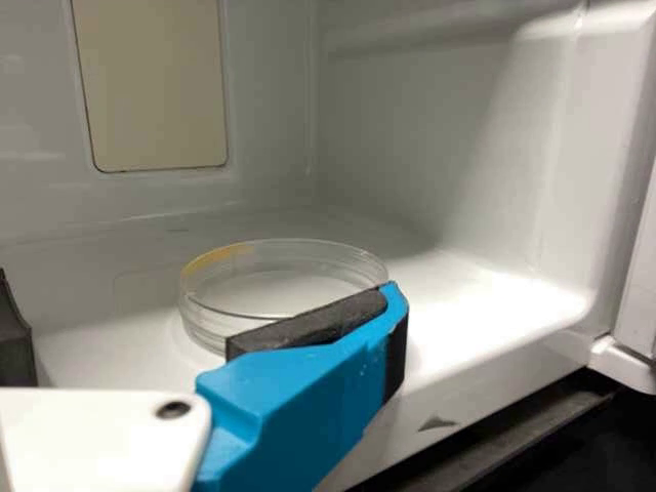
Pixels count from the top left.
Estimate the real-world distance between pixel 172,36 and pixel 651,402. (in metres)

0.37

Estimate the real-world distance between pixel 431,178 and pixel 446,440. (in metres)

0.16

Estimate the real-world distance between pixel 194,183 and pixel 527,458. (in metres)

0.29

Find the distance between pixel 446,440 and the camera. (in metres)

0.19

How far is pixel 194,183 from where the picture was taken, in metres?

0.37

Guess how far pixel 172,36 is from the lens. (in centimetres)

33

